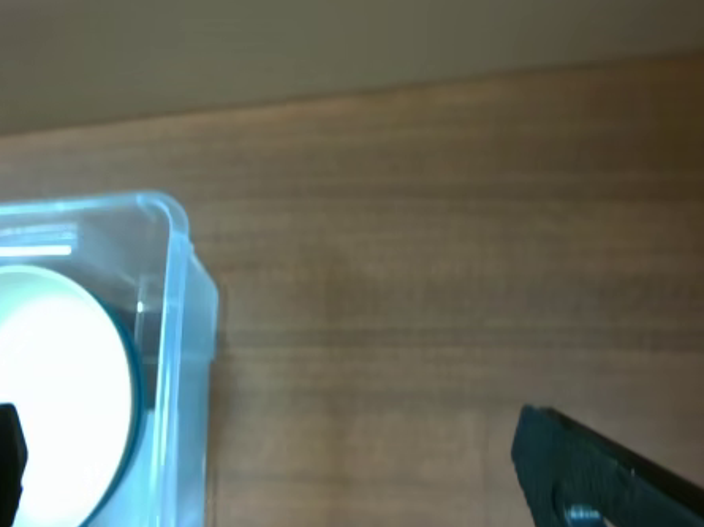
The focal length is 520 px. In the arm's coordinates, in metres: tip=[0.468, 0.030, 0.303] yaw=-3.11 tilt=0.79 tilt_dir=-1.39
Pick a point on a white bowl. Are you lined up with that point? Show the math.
White bowl: at (2, 379)
Where the gripper would land if it went straight down: (342, 429)
Gap right in the image ≈ -0.264 m
Gap up in the image ≈ 0.033 m
Image right, in the arm's axes = (cos(yaw), sin(yaw)) = (cos(-3.11), sin(-3.11)) = (-1.000, -0.032)
Image up, in the arm's axes = (-sin(yaw), cos(yaw)) = (0.032, -1.000)
Move = gap right × image right + gap up × image up = -0.264 × (-1.000, -0.032) + 0.033 × (0.032, -1.000) = (0.265, -0.025) m
Goal = tip + move = (0.468, 0.030) + (0.265, -0.025) = (0.733, 0.005) m
Length of the move = √(0.265² + (-0.025)²) = 0.266 m
Lined up (within 0.02 m)? 0.266 ≥ 0.02, so no
